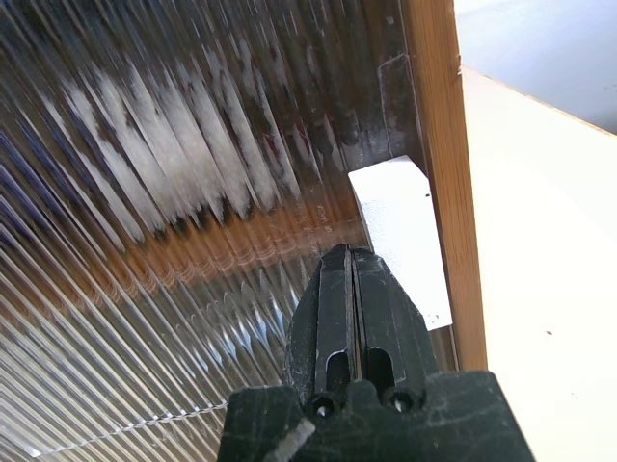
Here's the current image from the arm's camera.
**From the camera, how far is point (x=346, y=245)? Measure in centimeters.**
~10.6 centimeters

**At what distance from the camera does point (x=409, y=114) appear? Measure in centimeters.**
~9.6 centimeters

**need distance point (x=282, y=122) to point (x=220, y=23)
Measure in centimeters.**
~2.7 centimeters

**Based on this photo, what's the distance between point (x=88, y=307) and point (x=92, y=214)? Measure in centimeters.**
~4.4 centimeters

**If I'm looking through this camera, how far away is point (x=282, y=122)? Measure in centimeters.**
~9.8 centimeters

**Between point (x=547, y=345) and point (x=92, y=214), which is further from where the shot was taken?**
Point (x=547, y=345)

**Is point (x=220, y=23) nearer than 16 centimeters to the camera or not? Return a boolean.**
True

